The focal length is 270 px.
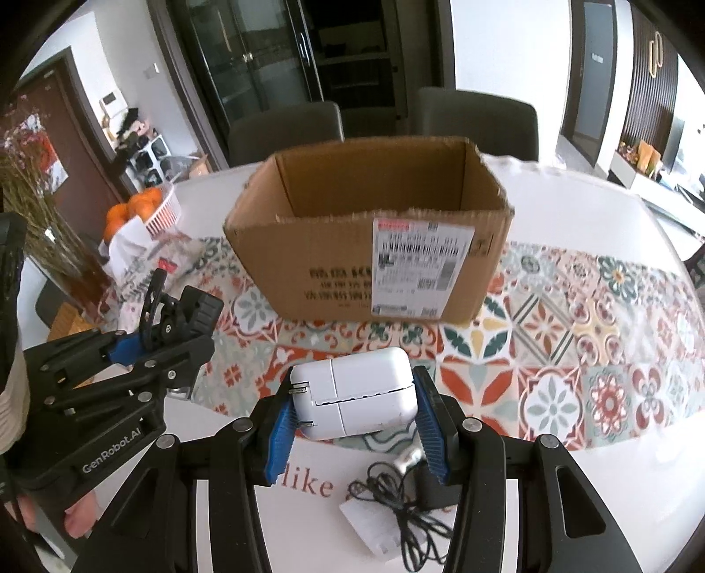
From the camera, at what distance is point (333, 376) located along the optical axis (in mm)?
88

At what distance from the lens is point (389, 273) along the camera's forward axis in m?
0.23

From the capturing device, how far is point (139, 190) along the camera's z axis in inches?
56.86

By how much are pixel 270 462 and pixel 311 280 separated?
0.641ft

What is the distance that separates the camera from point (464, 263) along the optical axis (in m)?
0.21

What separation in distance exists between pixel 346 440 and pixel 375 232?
19.3cm

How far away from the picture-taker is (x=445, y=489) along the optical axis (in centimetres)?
17.6

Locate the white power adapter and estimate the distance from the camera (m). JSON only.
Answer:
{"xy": [354, 399], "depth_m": 0.086}

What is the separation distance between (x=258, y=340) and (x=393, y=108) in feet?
10.96

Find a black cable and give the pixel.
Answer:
(409,519)

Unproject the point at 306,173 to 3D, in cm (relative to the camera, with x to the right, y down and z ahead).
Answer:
(-6.1, -15.9, 30.1)

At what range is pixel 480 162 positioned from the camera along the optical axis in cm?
21.2

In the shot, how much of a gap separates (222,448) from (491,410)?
25.4cm

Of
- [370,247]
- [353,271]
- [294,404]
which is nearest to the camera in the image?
[294,404]

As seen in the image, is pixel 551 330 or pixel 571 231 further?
pixel 571 231

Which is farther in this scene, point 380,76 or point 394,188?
point 380,76

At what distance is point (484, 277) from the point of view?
0.22 metres

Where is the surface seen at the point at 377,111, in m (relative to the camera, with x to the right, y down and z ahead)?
(0.251, -2.242, 2.599)

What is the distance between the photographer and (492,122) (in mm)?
557

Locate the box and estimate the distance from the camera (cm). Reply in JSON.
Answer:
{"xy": [365, 251], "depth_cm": 20.6}

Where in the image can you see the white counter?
[594, 467]
